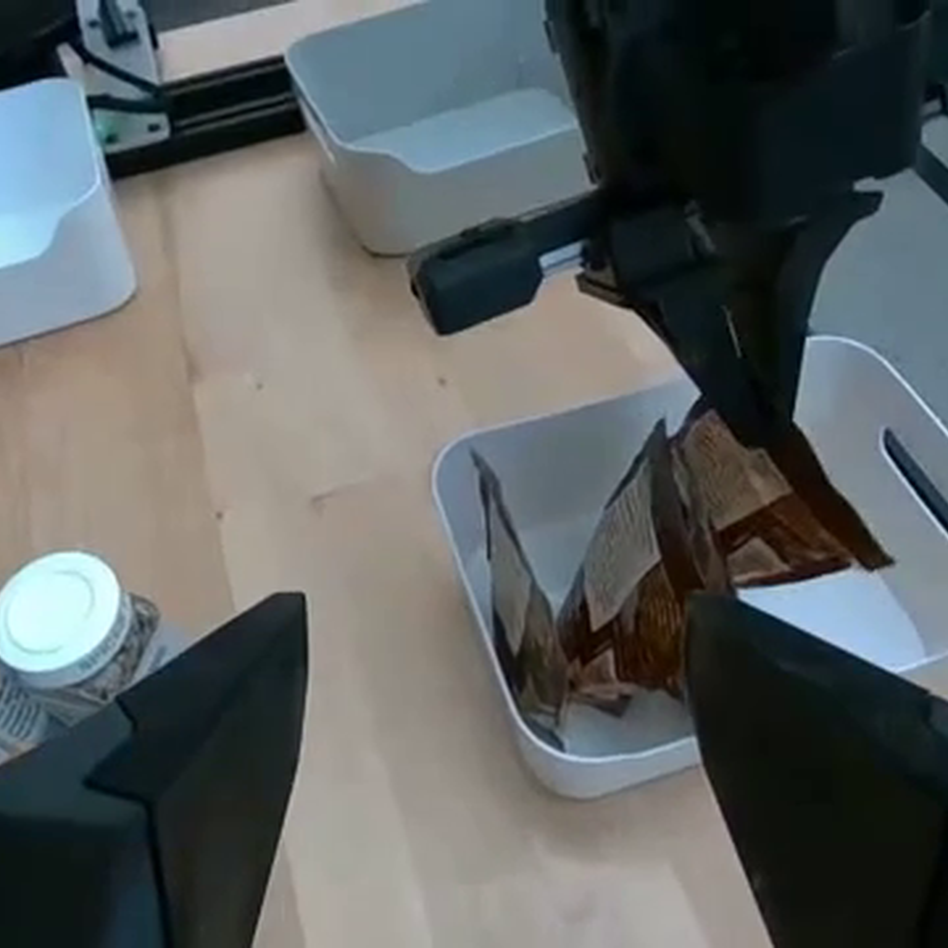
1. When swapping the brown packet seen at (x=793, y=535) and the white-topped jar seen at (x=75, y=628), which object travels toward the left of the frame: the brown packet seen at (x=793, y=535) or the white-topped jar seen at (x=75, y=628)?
the brown packet
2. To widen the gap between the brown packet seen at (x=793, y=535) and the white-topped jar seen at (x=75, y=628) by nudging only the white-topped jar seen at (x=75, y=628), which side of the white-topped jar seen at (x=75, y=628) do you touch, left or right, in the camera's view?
right
